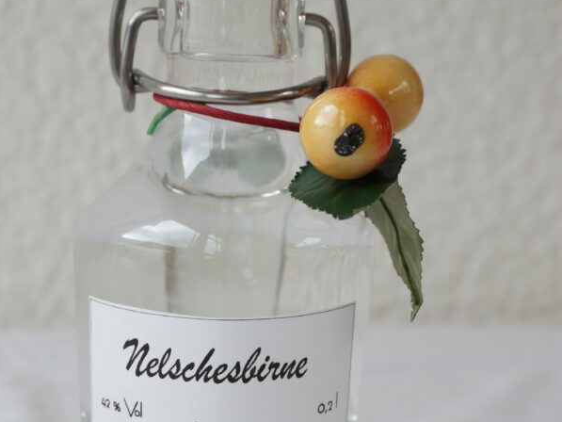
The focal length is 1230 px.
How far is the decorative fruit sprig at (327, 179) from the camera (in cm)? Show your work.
Edge pixels: (155, 93), (422, 285)
Actual size ≈ 7.0 cm
Size in pixels = √((422 - 155)² + (285 - 93)²) = 329 px
Depth = focal length × actual size / size in pixels = 1230 × 7.0 / 329 = 26.2 cm
